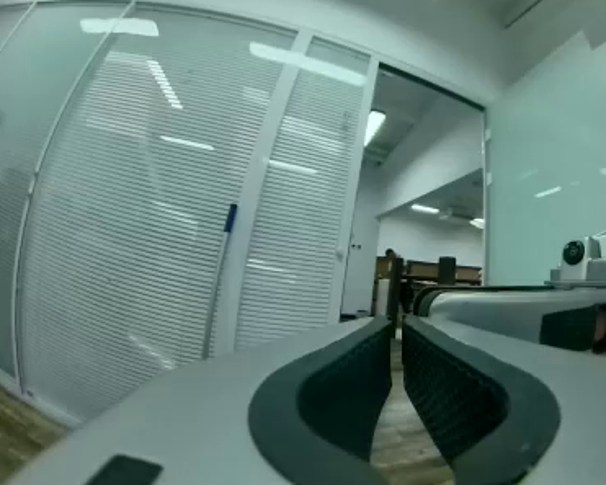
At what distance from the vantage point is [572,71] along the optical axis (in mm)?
570

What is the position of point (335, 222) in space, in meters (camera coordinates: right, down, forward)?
(0.157, -0.094, 1.217)

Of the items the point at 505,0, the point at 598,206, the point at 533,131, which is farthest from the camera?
the point at 505,0

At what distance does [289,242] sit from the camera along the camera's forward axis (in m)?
1.200

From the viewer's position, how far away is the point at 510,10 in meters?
1.211

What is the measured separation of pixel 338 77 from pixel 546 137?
1.287m

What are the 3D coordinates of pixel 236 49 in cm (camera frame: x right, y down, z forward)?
(-46.5, -107.1, 121.4)

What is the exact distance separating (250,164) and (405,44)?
4.488ft

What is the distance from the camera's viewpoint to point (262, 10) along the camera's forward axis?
121.4cm

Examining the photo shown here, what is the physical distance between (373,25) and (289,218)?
1462 millimetres

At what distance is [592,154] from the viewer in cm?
56.5

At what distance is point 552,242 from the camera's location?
0.829 metres

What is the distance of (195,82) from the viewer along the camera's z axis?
3.921ft

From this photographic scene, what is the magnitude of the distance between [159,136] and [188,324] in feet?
2.926

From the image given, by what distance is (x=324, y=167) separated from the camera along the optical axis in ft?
4.013

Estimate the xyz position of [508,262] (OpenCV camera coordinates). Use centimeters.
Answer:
(117.6, 17.1, 112.8)

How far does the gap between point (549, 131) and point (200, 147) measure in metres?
1.875

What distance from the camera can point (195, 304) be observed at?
115.7 centimetres

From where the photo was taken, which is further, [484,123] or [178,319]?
[484,123]

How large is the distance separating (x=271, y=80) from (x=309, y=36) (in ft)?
1.379

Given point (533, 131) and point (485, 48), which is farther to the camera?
point (485, 48)

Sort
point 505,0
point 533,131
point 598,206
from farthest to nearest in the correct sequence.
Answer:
1. point 505,0
2. point 533,131
3. point 598,206
